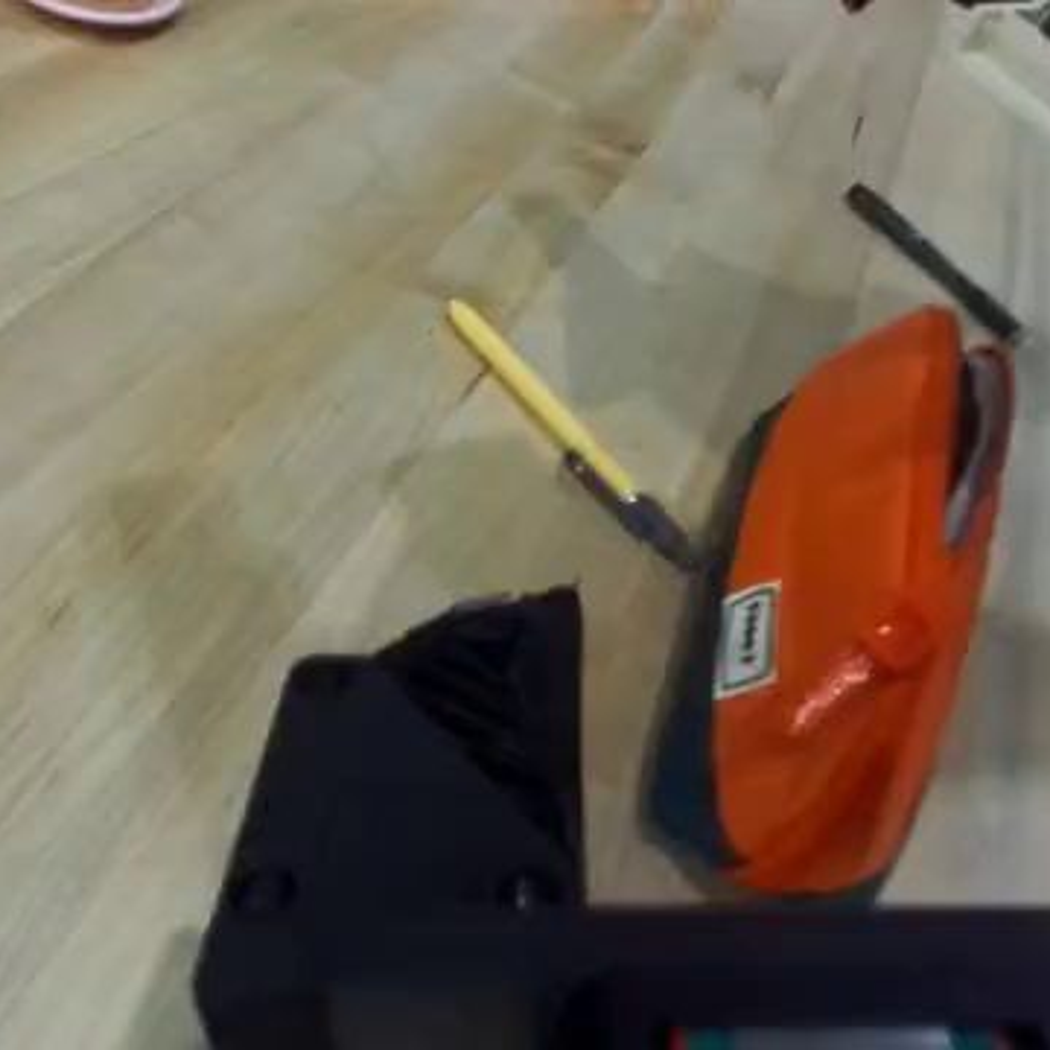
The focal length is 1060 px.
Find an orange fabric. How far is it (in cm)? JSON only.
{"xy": [823, 762], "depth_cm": 27.6}
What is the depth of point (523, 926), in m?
0.098
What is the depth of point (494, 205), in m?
0.489
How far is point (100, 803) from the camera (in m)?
0.267
